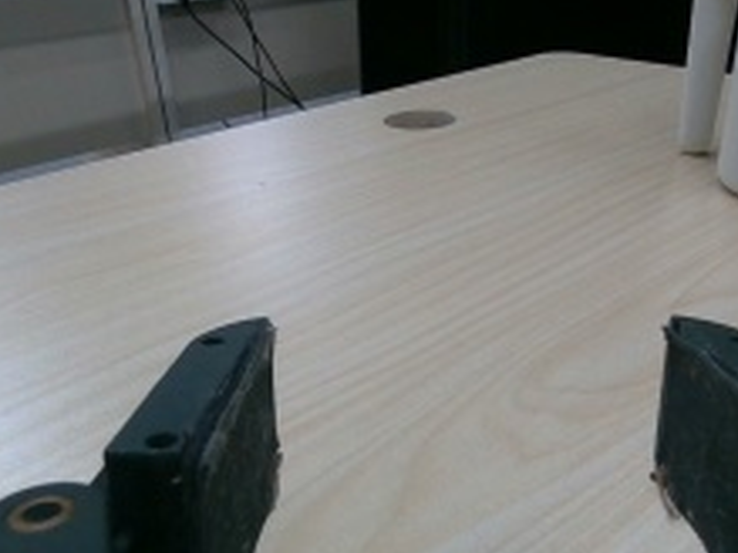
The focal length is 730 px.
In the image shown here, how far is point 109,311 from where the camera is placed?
27.7 centimetres

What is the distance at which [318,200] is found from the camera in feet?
1.209

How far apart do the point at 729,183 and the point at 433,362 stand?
0.197 metres

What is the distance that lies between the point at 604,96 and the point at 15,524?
0.527 meters

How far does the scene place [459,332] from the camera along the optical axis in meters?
0.249

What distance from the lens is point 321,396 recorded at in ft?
0.722

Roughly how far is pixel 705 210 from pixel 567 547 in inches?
8.70

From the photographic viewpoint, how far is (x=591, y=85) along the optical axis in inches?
21.97

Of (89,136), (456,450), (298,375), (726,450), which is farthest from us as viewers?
(89,136)

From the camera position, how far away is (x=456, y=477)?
7.27 inches

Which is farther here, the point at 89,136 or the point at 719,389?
the point at 89,136

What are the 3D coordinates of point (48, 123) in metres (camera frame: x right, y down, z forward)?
(-0.637, -0.304, 1.518)

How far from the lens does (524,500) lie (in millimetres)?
176

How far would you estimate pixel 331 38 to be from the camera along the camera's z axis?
6.005 feet

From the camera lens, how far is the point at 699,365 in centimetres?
8.9

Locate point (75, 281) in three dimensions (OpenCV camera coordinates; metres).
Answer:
(-0.118, 0.003, 0.302)

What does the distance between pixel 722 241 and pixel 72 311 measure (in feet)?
0.862

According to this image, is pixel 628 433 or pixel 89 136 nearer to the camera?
pixel 628 433

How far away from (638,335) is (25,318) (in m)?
0.220

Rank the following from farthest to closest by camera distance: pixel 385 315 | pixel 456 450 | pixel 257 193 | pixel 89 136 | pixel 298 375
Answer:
pixel 89 136 > pixel 257 193 > pixel 385 315 > pixel 298 375 > pixel 456 450

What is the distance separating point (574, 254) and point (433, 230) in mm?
64

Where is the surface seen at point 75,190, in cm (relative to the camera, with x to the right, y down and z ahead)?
(-15.5, -4.5, 40.2)

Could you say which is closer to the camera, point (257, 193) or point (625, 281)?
point (625, 281)
